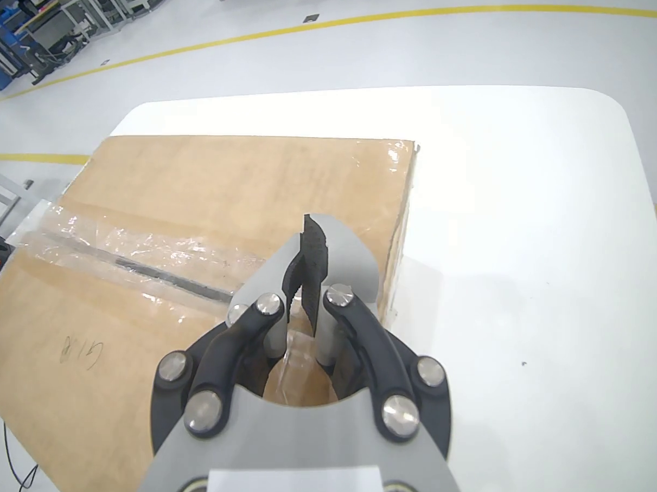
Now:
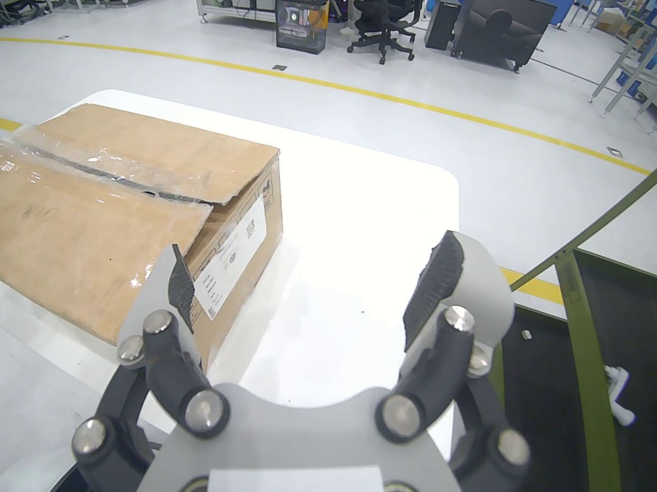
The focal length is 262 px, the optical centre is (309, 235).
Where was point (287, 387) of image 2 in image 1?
hidden
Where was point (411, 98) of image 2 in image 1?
[478, 2]
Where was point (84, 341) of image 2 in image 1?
hidden
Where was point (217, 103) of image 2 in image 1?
[257, 81]
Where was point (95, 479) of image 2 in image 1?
on the gripper
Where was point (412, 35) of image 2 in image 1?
out of view
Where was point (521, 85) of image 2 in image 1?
out of view
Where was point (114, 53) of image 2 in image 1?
[152, 63]
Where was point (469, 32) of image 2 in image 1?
out of view
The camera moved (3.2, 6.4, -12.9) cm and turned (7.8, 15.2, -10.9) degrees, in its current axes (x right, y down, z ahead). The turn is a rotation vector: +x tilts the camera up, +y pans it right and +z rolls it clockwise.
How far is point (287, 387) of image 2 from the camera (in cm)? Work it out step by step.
Match in image 1: hidden, so can't triangulate
Depth by eye ≈ 30.3 cm
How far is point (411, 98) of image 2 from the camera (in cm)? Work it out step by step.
Match in image 1: (478, 2)
Lens distortion: too large to triangulate
Depth by eye ≈ 209.7 cm
